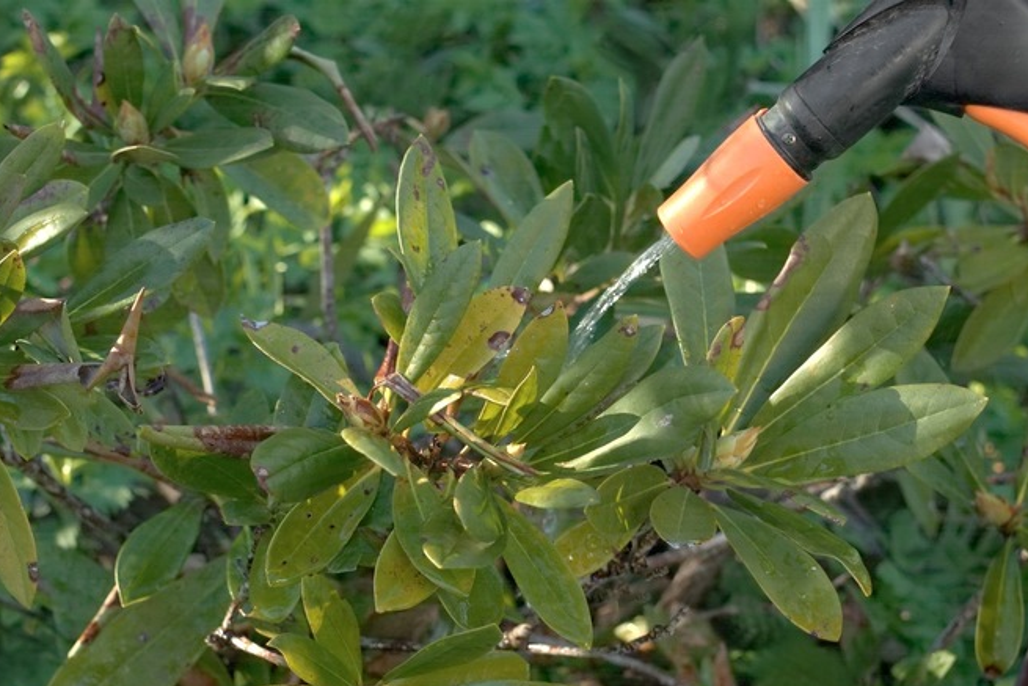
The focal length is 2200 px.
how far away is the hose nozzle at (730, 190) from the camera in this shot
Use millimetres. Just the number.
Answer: 942
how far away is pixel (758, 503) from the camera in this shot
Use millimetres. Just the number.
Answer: 962
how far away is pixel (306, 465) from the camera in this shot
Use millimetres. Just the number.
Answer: 909
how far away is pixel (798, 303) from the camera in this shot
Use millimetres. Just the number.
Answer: 989
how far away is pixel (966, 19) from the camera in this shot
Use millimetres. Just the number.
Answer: 917
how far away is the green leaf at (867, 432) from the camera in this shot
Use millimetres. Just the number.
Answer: 935
